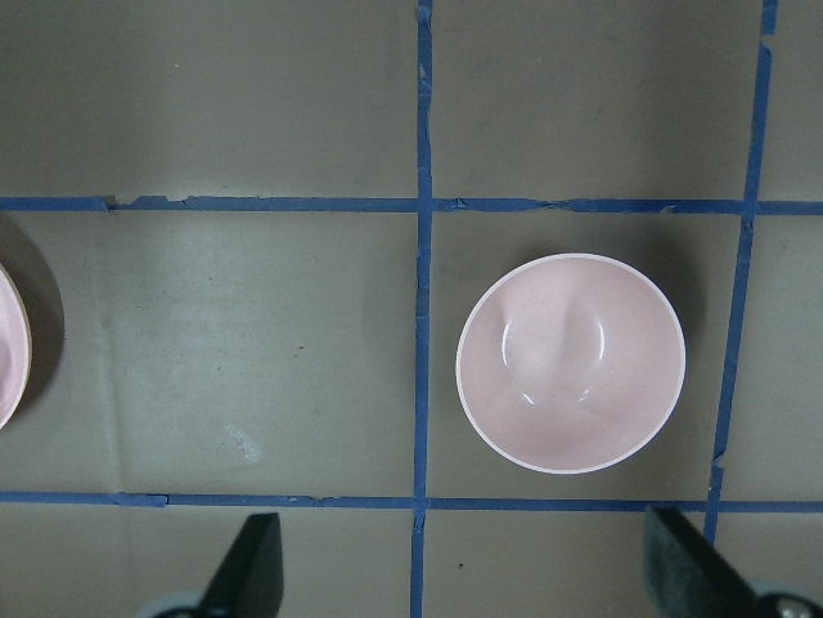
How far is the bowl at (572, 348) displaced sideways from the gripper fingers?
A) 10.7 cm to the right B) 10.7 cm to the left
A)

Would the bowl at (572, 348) remain out ahead of the end effector after it moves 20 cm forward?
A) No B) Yes
B)

